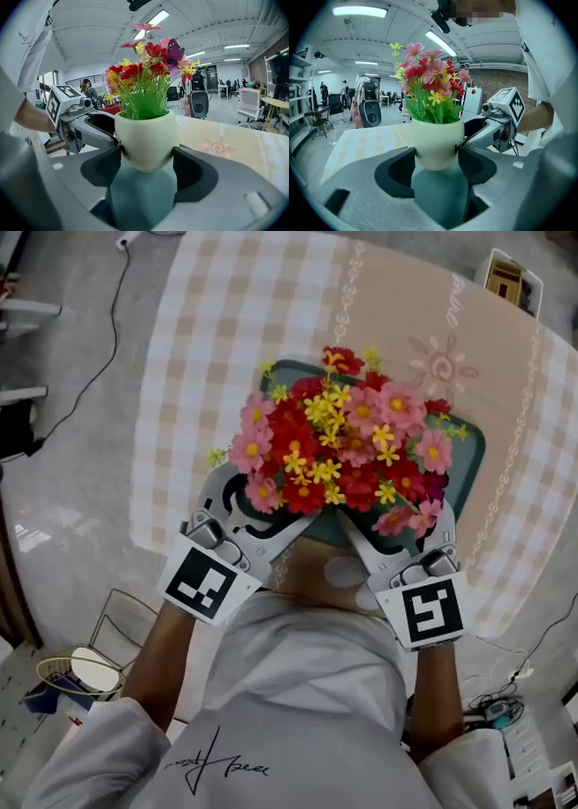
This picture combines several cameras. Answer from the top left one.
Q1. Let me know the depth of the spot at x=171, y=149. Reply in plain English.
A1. The distance between the lens and the spot at x=171, y=149 is 8.8 cm.

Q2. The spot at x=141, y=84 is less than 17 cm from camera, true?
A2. yes

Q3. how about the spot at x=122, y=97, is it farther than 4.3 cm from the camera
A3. yes

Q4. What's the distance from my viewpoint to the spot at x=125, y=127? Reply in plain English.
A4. The z-distance from the camera to the spot at x=125, y=127 is 8.5 cm.

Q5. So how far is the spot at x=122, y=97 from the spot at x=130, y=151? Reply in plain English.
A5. The distance separating the spot at x=122, y=97 and the spot at x=130, y=151 is roughly 7.2 cm.

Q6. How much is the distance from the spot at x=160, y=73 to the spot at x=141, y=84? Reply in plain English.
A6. As the crow flies, the spot at x=160, y=73 to the spot at x=141, y=84 is 2.7 cm.

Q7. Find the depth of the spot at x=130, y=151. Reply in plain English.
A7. The depth of the spot at x=130, y=151 is 8.9 cm.

